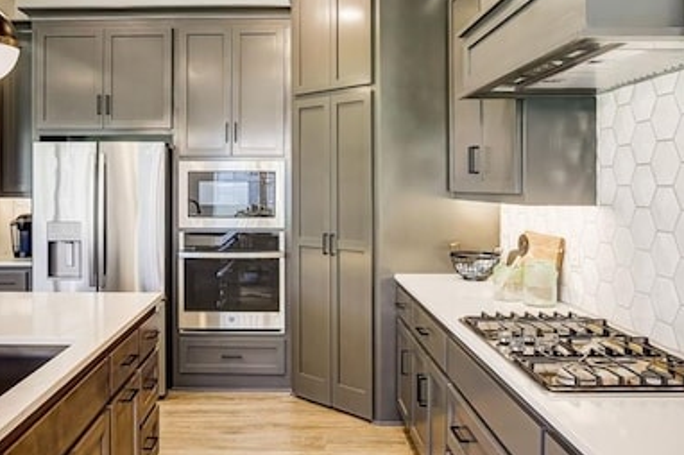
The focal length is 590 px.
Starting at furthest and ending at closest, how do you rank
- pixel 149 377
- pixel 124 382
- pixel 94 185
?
pixel 94 185 → pixel 149 377 → pixel 124 382

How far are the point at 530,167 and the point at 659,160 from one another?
1.78 feet

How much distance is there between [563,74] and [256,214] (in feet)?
8.29

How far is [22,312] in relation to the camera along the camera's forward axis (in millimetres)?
2291

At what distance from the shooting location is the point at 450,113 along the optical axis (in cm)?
337

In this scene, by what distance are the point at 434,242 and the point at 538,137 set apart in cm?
111

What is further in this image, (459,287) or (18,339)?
(459,287)

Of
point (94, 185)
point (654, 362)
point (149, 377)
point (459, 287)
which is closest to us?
point (654, 362)

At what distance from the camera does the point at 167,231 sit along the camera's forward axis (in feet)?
13.0

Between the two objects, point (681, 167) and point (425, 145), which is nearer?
point (681, 167)

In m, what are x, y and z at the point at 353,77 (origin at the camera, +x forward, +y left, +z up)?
(3.48, -0.06, 0.89)

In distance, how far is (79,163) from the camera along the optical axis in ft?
12.5

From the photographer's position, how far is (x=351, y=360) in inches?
143

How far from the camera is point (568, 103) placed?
8.29ft

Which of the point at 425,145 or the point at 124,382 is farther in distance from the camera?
the point at 425,145

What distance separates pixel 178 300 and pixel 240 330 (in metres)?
0.48

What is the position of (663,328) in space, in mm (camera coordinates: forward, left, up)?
(2049, -1017, -316)

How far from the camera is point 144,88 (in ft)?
13.2

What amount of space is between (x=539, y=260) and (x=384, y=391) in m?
1.28

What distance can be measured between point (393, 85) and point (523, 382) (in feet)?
7.03

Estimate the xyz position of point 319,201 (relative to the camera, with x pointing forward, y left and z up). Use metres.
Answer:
(3.70, 0.15, 0.17)

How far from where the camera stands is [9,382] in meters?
1.95

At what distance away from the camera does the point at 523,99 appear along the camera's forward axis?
2.51 metres
